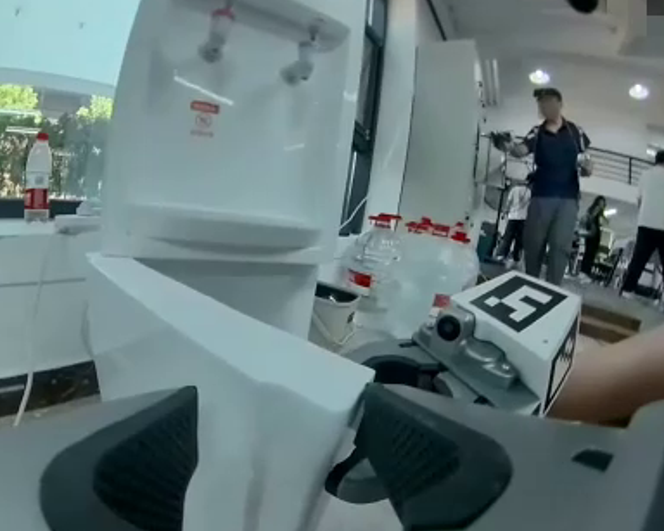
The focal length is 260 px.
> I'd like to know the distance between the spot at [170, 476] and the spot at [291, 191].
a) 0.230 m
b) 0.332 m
b
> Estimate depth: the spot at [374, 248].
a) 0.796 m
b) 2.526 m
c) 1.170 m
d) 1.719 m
c
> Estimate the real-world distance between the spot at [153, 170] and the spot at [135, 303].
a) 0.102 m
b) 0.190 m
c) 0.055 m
b
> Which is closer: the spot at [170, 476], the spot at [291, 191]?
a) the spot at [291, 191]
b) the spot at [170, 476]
b
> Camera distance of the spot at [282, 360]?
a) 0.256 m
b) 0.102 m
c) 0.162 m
b
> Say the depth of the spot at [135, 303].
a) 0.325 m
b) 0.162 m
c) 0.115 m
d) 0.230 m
c
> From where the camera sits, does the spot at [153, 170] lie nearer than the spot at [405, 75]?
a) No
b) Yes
b
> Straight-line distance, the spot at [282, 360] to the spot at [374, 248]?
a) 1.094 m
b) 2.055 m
a
